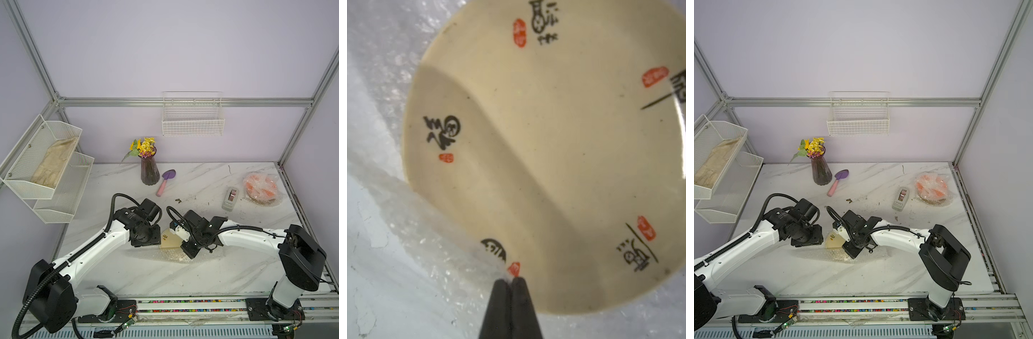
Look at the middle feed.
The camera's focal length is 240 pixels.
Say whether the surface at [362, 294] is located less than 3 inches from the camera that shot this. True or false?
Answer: false
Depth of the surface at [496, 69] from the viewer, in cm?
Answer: 12.1 centimetres
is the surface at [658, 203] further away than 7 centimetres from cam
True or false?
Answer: true
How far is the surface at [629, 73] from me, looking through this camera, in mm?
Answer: 114 millimetres
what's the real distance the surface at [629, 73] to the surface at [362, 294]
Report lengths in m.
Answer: 0.207 metres
